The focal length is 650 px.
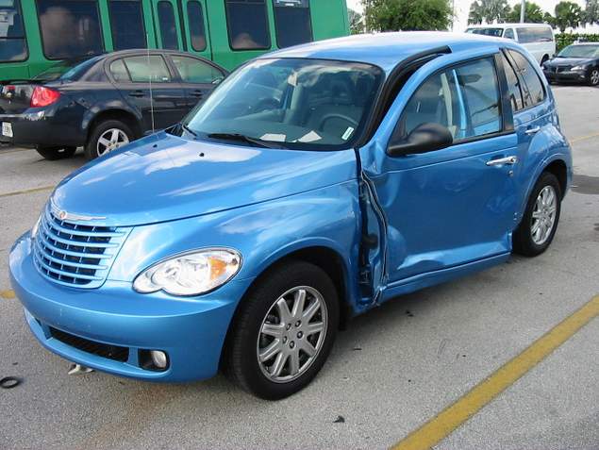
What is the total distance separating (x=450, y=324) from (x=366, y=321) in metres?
0.53

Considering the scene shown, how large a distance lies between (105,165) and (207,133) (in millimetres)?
684

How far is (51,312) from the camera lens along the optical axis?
9.45 feet

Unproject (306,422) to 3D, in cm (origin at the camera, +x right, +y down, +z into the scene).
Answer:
(3, 92, 304)

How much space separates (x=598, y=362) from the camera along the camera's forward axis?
3.58m

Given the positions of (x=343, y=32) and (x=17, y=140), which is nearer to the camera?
(x=17, y=140)

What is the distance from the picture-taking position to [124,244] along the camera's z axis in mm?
2809

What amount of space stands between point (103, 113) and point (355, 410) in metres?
6.74

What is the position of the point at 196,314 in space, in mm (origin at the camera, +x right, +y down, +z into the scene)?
(-432, 376, 2719)

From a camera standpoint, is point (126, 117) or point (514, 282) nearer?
point (514, 282)

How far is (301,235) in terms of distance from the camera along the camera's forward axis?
3.03 m

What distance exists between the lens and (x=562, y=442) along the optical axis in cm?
289

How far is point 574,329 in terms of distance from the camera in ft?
13.1

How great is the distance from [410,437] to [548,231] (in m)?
2.96

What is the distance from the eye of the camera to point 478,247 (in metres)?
4.23

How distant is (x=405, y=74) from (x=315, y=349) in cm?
169

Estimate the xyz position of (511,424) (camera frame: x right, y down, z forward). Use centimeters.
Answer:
(99, 93, 302)

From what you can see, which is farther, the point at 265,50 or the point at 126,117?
the point at 265,50

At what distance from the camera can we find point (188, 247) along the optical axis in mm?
2787

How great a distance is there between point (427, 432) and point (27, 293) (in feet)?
6.43

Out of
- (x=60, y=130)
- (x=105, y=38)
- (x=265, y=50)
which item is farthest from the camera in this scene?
(x=265, y=50)

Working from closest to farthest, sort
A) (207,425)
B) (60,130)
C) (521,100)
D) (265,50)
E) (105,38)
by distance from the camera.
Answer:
(207,425) < (521,100) < (60,130) < (105,38) < (265,50)

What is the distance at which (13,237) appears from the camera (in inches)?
229
